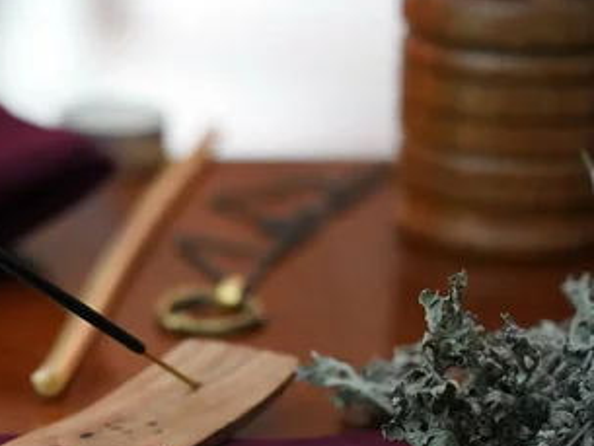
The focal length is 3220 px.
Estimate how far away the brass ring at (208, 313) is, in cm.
114.3
